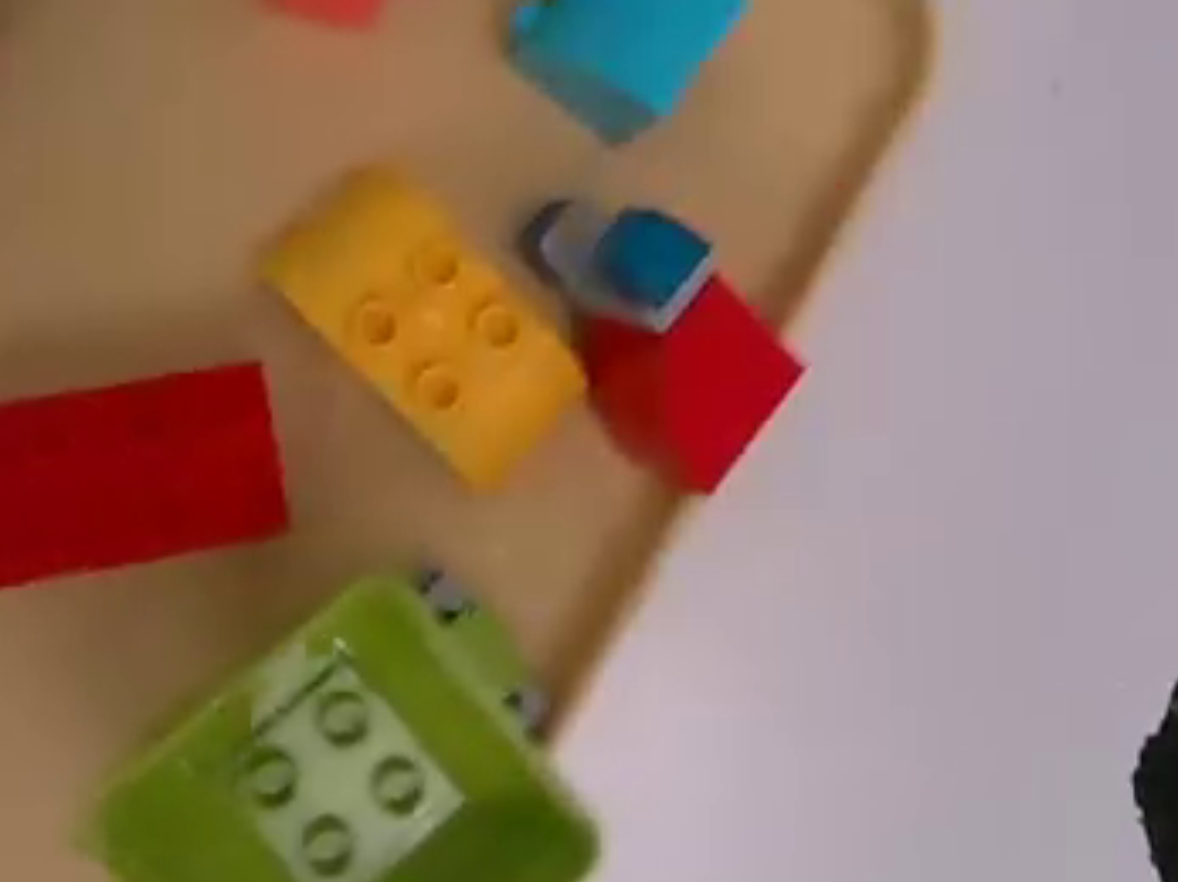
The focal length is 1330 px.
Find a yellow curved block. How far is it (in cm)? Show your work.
Location: (375, 266)
Opposite edges: (319, 209), (545, 434)
Size in the image = sqrt((545 - 319)^2 + (434 - 209)^2) = 319 px
Physical size: about 6.0 cm
Depth = focal length * physical size / size in the image = 1330 * 6.0 / 319 = 25.0 cm
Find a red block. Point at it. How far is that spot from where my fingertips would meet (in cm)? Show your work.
Where the fingertips would meet: pixel (504, 751), depth: about 9.5 cm
Red block: pixel (117, 476), depth: about 23.9 cm
Ahead = object depth - fingertip depth = 23.9 - 9.5 = 14.4 cm
Right of the fingertips: about -6.9 cm
Down from the fingertips: about 0.3 cm
Total distance = sqrt(ahead^2 + right^2 + down^2) = sqrt(14.4^2 + (-6.9)^2 + 0.3^2) = 16.0 cm
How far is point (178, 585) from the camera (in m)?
0.259
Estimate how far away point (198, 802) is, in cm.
23.6
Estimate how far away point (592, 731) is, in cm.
27.5
